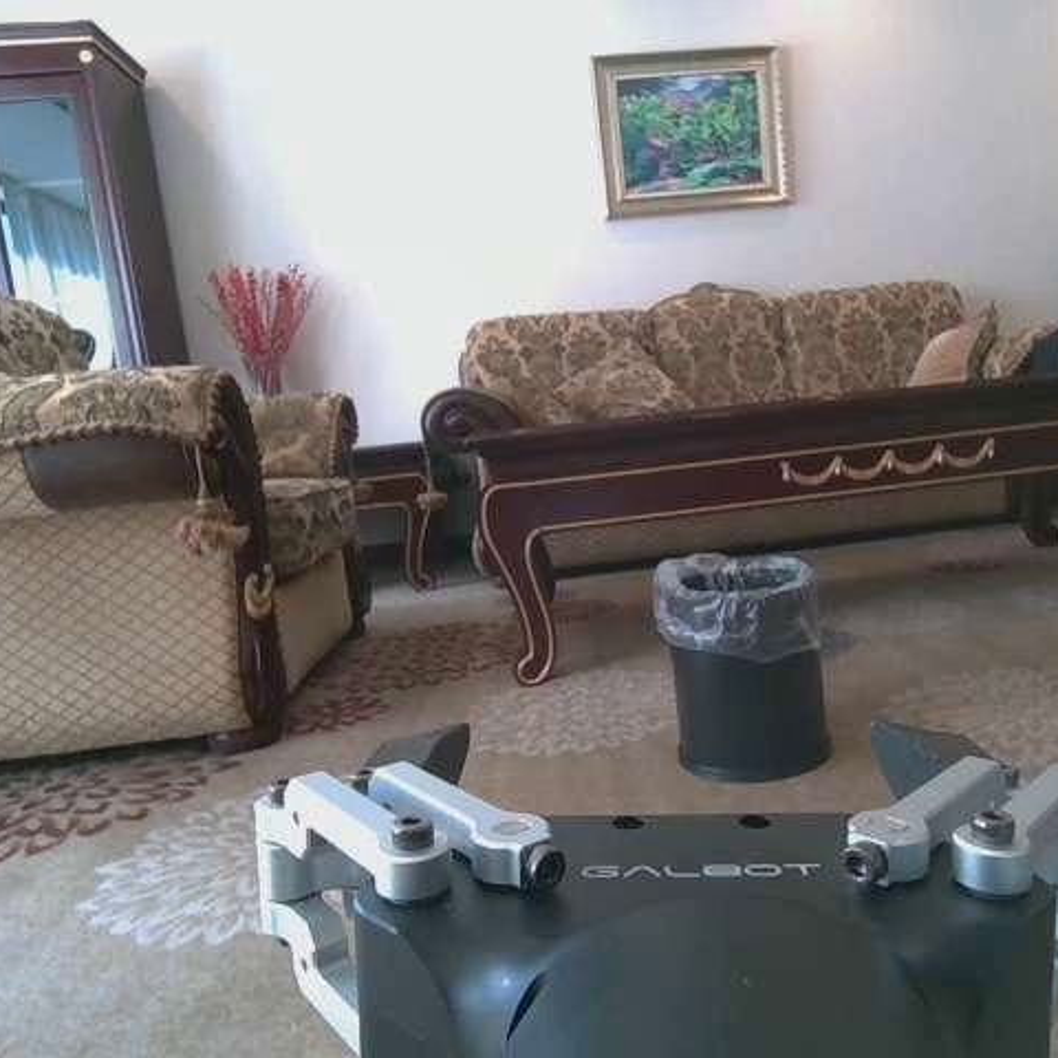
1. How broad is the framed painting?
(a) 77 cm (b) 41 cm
a
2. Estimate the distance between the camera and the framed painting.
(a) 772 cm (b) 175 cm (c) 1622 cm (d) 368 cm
d
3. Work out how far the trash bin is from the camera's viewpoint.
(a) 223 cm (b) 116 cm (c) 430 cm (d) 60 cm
b
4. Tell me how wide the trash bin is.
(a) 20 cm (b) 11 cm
a
